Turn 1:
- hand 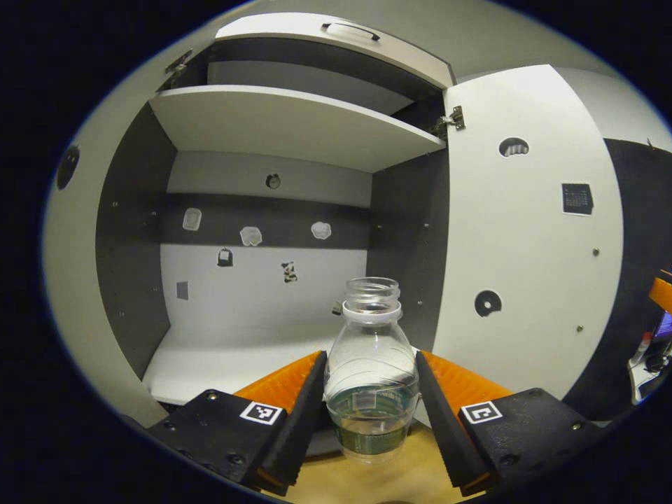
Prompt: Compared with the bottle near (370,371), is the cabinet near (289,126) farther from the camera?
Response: yes

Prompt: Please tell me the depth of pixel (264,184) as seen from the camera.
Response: approx. 441 mm

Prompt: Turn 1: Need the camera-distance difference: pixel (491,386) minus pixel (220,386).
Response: approx. -156 mm

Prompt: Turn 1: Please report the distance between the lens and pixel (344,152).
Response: approx. 421 mm

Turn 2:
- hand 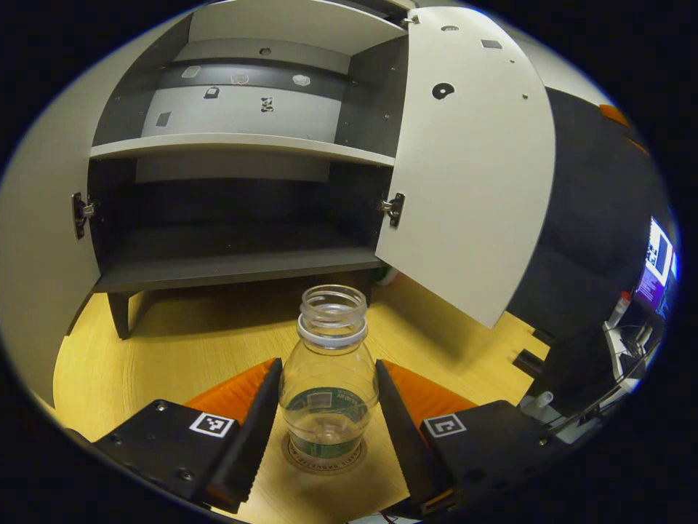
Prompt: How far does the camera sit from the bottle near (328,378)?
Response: approx. 105 mm

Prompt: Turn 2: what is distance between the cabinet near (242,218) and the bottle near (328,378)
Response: approx. 482 mm

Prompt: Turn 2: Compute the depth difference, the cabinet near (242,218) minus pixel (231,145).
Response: approx. 252 mm

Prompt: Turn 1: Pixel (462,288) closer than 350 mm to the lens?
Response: yes

